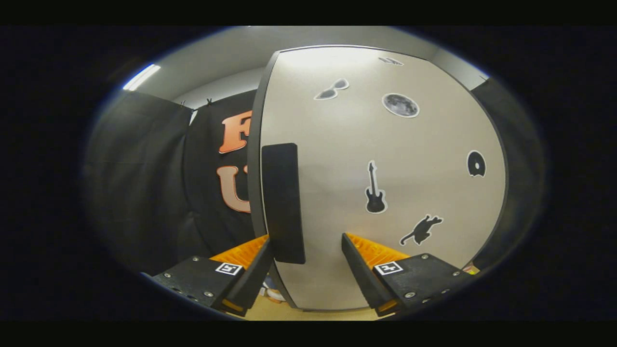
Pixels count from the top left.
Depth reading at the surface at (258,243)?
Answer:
About 12.0 centimetres
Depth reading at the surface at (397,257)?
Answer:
About 8.1 centimetres
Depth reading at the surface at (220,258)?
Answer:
About 8.0 centimetres
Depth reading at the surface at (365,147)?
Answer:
About 14.5 centimetres
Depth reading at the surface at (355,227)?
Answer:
About 14.9 centimetres
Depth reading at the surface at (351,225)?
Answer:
About 15.0 centimetres
